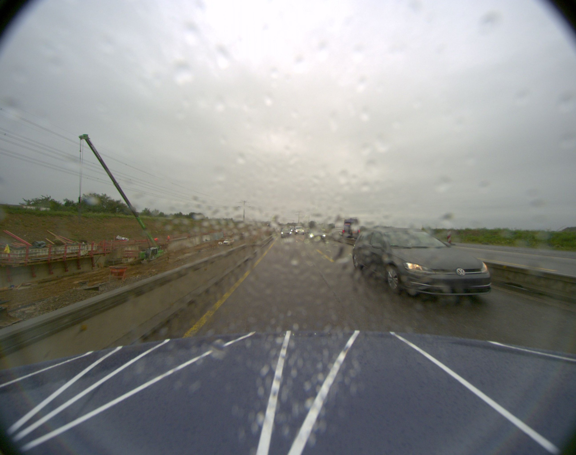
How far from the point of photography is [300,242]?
2164 cm

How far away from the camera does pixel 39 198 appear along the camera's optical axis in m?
58.6

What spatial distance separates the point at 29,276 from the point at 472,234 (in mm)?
52885

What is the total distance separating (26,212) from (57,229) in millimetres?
5512

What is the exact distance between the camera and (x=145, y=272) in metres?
25.3

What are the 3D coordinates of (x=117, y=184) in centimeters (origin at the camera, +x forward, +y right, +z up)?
(2693, -2289, 602)

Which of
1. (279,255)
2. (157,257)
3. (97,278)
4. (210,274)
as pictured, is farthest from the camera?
(157,257)

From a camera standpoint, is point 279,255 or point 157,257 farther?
point 157,257

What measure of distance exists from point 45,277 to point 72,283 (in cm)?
807

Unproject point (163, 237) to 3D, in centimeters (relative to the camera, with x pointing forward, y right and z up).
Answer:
(5406, -3374, -205)

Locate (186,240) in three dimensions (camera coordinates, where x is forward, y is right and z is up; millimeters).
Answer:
(61606, -31342, -3391)

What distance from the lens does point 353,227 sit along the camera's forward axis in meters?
21.0

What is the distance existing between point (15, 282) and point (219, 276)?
3410cm

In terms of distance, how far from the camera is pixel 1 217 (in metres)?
29.1

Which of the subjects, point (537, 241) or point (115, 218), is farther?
point (115, 218)

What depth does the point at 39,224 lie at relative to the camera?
31969mm

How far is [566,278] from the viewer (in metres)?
6.06

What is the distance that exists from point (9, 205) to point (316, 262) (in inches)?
2084

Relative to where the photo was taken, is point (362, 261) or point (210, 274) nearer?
point (210, 274)

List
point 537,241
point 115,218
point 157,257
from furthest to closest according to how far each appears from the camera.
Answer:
point 115,218 > point 157,257 > point 537,241

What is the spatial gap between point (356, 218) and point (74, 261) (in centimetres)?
3972

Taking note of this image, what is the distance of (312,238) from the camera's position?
21.7 metres

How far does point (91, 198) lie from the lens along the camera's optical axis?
2319 inches
